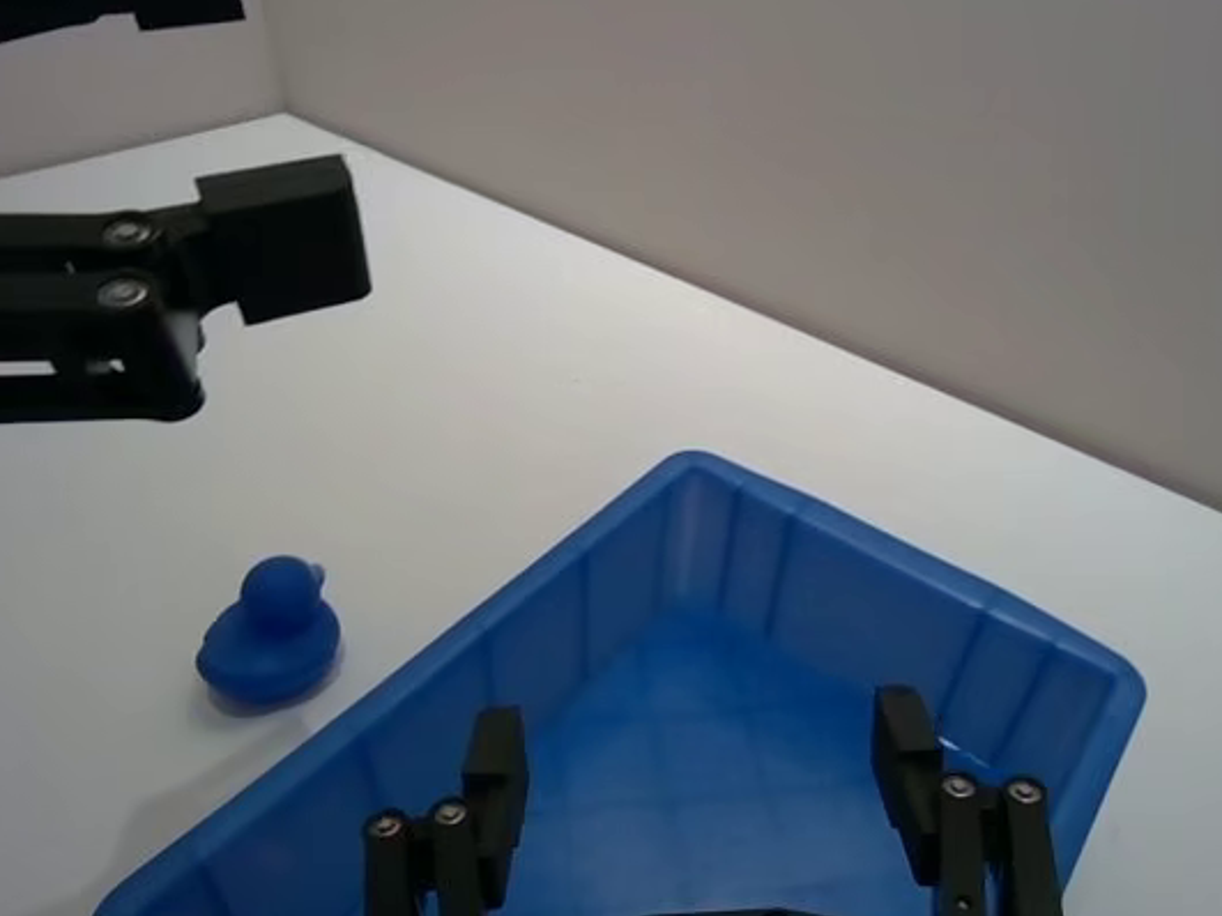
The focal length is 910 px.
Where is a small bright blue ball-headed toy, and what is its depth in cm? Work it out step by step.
Location: (270, 647)
Opposite edges: (235, 698), (323, 571)
Span in pixels = sqrt((323 - 235)^2 + (698 - 571)^2) = 155 px
Real span: about 5.3 cm
Depth = focal length * real span / span in pixels = 910 * 5.3 / 155 = 31.1 cm
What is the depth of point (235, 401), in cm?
46.7
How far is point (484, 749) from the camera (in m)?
0.160
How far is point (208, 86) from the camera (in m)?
0.725
